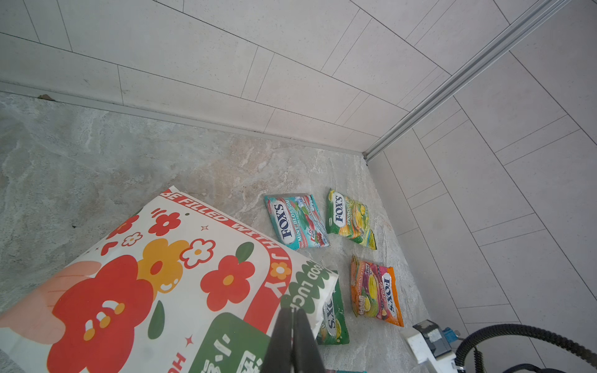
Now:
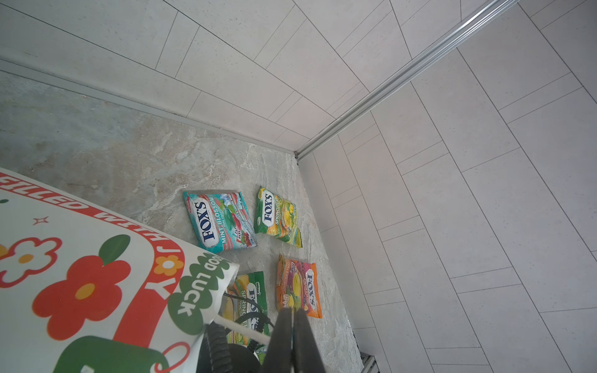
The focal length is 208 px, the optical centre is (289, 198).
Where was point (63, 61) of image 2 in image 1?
[183, 104]
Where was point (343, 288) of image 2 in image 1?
[428, 298]
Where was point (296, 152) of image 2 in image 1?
[364, 153]
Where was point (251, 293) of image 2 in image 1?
hidden
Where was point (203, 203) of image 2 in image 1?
[281, 205]
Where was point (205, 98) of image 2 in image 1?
[279, 114]
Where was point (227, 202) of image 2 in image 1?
[300, 204]
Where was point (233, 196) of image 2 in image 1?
[306, 199]
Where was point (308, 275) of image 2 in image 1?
[385, 279]
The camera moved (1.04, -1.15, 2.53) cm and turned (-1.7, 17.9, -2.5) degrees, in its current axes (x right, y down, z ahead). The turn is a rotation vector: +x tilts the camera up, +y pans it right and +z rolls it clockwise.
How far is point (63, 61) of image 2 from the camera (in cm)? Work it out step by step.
In image 1: (183, 104)
Lens distortion: small, but non-square pixels can throw off triangulation
Estimated depth: about 35.7 cm
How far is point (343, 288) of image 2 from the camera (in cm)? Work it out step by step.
In image 1: (428, 298)
Lens distortion: small, but non-square pixels can throw off triangulation
Estimated depth: about 75.9 cm
